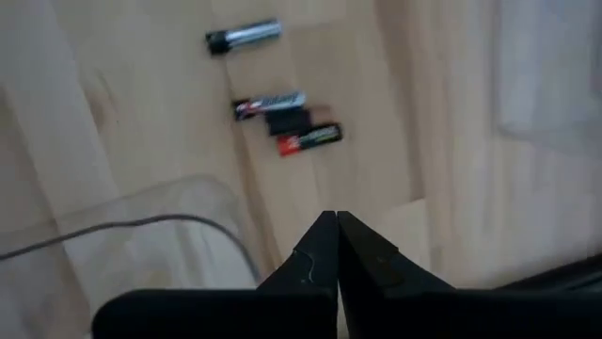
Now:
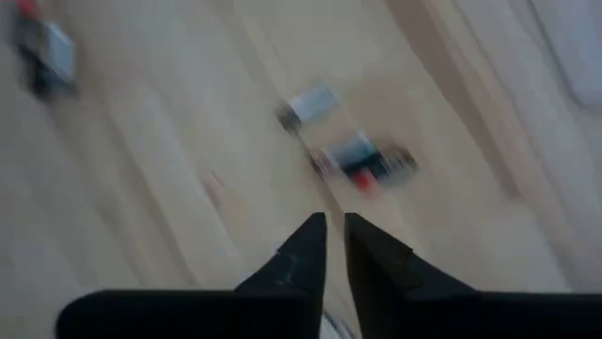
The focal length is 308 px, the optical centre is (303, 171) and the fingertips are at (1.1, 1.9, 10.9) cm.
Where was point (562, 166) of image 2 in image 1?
[465, 181]
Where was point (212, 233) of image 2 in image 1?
[84, 154]
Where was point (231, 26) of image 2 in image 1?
out of view
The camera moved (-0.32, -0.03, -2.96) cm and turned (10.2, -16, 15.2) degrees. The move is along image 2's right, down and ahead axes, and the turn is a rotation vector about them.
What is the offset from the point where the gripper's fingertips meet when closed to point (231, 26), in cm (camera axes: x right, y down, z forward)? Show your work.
Same point in image 1: out of view, so can't triangulate
Depth by eye: about 25.2 cm
Right of the camera = (x - centre x) * depth / focal length = (231 - 303) * 25.2 / 308 = -5.9 cm
Down from the camera = (y - centre y) * depth / focal length = (26 - 171) * 25.2 / 308 = -11.9 cm
From the fingertips = (right, down, depth) - fingertips = (-5.9, -11.9, 25.2) - (1.1, 1.9, 10.9) = (-7.0, -13.8, 14.3) cm
Is that point where the fingertips would close? no
